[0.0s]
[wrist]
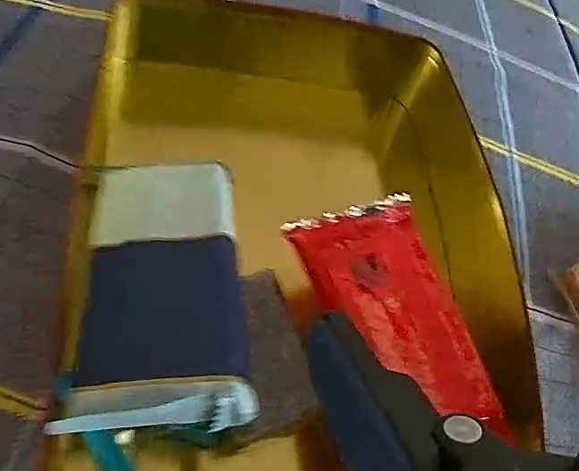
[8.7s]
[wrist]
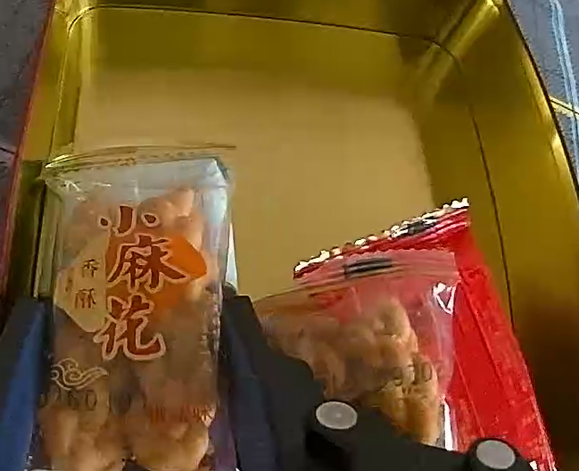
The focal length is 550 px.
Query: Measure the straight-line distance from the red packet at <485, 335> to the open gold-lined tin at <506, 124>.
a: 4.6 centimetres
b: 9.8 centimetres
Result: b
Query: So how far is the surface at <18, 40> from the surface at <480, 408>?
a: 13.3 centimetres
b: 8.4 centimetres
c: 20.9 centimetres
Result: c
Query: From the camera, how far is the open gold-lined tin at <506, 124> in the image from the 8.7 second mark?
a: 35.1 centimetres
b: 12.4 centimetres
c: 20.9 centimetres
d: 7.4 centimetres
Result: c
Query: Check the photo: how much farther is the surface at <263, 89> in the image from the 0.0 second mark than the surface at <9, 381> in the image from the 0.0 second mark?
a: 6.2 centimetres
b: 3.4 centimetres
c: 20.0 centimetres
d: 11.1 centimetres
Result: d
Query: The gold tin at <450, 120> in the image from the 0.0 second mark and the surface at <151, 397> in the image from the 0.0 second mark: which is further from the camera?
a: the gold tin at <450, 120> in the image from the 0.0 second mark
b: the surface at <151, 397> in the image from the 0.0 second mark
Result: a
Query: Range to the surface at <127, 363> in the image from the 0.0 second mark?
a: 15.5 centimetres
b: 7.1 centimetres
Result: a
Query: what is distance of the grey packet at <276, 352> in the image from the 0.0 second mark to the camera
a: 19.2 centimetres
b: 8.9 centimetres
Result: a
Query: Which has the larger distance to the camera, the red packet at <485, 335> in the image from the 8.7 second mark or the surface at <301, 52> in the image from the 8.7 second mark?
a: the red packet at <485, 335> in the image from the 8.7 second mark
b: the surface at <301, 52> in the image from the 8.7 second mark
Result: b
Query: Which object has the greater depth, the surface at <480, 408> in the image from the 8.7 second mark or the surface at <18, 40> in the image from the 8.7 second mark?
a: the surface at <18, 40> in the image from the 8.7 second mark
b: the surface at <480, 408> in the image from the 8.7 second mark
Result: a
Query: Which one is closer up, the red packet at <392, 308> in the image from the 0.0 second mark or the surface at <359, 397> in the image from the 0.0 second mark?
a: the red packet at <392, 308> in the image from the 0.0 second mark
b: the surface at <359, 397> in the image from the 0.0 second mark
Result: b
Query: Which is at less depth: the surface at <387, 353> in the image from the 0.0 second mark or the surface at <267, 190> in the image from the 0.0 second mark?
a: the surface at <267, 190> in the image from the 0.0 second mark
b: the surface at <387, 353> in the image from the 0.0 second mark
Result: b
